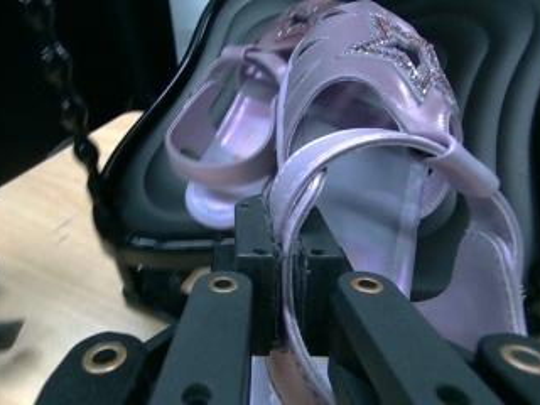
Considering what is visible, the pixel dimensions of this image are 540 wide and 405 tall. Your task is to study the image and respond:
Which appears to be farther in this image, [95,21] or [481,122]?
[95,21]

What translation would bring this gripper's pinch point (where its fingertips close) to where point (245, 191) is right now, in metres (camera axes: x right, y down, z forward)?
(-0.013, -0.012, 0.088)

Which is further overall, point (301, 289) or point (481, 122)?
point (481, 122)

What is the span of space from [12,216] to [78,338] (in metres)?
0.217

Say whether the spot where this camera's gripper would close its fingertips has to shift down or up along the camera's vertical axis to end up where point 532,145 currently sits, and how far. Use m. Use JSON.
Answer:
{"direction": "up", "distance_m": 0.037}

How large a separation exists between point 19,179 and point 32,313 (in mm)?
257

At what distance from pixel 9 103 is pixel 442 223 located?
121.1cm

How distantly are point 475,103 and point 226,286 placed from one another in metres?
0.225

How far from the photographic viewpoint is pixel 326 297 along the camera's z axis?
8.1 cm

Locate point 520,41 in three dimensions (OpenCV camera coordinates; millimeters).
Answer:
(159, -102, 245)

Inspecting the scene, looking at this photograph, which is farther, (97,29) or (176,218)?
(97,29)

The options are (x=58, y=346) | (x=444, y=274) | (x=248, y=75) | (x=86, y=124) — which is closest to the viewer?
(x=444, y=274)

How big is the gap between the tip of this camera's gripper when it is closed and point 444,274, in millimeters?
120

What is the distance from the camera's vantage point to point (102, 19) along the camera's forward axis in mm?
1655

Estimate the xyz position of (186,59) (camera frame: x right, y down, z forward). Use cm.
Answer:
(-7.2, -12.2, 30.8)

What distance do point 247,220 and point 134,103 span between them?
82.05 inches

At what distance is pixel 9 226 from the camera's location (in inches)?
15.55

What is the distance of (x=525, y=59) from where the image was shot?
237mm

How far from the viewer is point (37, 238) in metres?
0.379

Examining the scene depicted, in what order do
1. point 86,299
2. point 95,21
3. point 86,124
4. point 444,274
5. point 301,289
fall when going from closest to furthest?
point 301,289 → point 444,274 → point 86,124 → point 86,299 → point 95,21

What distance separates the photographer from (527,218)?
192mm

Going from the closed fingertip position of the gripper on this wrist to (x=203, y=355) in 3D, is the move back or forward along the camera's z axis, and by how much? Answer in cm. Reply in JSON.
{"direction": "back", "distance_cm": 5.9}

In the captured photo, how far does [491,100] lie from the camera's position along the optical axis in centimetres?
23.2

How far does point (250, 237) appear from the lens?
8.7 centimetres

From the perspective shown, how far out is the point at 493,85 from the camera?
23.7 cm

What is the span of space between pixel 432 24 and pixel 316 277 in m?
0.260

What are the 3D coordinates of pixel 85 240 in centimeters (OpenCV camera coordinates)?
(-19.7, 4.1, 37.6)
